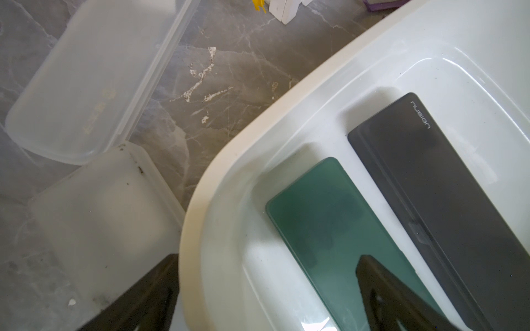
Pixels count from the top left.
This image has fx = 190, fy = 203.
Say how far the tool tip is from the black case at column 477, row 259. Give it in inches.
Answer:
7.3
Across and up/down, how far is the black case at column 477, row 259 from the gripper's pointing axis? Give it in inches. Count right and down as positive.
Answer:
[6.8, 1.9]
